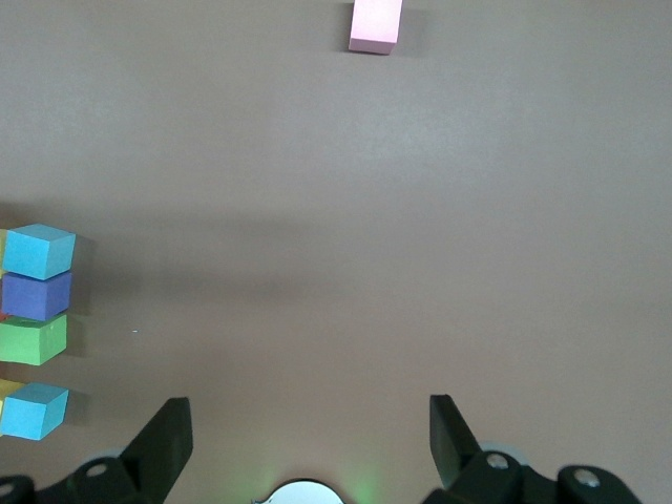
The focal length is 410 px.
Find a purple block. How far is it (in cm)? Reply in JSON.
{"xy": [38, 299], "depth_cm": 58.0}
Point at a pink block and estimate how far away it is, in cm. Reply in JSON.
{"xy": [374, 32], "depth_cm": 50.7}
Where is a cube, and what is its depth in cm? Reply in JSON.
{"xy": [38, 249], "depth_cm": 56.2}
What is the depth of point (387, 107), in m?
0.583
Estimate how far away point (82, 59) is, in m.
0.567
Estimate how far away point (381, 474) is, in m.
0.715
